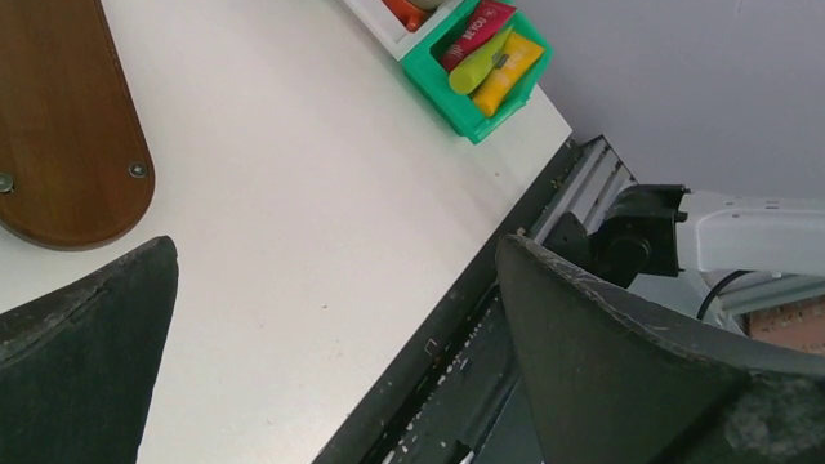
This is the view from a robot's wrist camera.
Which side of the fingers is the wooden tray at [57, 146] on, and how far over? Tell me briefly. About 0.175m to the left, I think.
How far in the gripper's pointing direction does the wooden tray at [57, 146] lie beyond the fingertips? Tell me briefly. 0.152m in the pointing direction.
